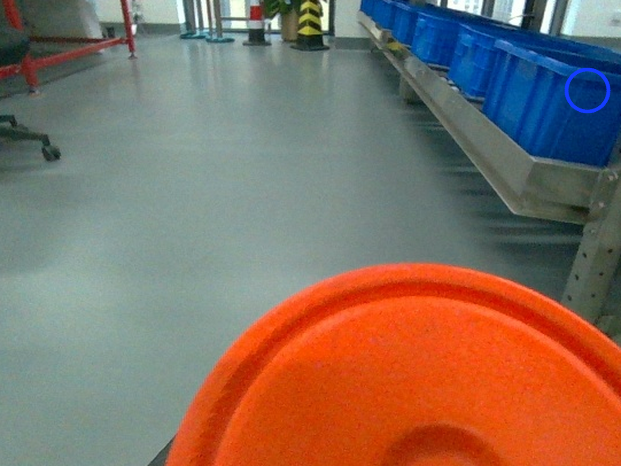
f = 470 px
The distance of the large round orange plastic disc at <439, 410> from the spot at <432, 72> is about 150.2 centimetres.
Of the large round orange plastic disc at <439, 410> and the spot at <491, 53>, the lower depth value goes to the large round orange plastic disc at <439, 410>.
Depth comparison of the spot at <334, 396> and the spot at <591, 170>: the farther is the spot at <591, 170>.
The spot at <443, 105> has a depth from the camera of 132.1 centimetres.
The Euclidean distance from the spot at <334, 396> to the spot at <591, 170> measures 86.5 centimetres.
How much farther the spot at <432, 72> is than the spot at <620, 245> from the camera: 64.9 centimetres.
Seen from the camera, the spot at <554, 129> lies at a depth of 81.0 centimetres.
